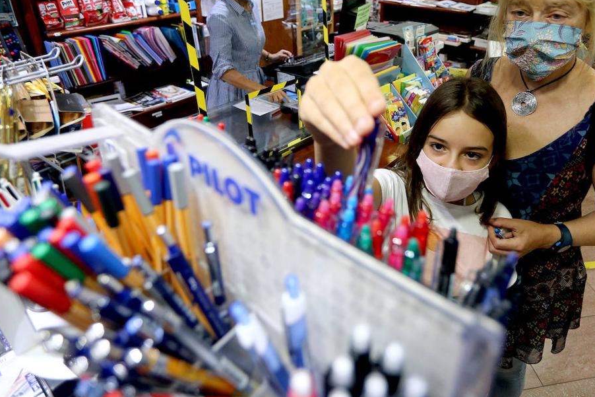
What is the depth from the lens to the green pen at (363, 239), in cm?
43.5
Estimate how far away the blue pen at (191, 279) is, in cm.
46.5
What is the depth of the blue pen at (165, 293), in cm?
42.9
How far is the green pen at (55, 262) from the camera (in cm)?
37.3
